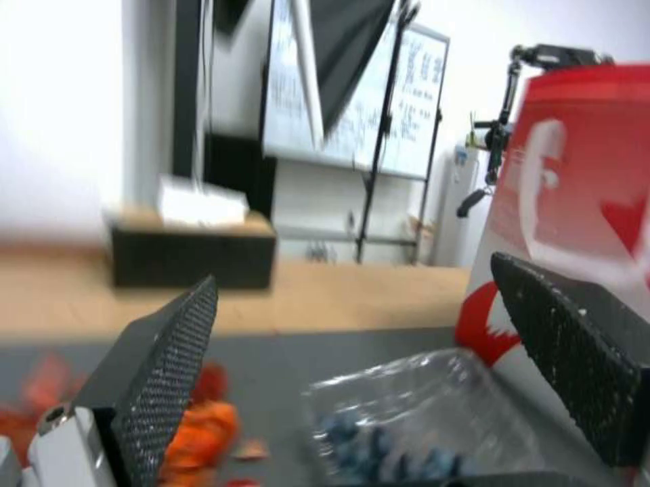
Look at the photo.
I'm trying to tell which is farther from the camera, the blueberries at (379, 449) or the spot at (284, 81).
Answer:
spot at (284, 81)
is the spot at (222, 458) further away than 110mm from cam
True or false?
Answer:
True
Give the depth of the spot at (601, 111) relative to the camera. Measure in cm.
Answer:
29.7
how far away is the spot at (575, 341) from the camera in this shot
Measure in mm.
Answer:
80
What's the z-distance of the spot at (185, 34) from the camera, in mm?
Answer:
666
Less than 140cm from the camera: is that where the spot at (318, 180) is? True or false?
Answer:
False
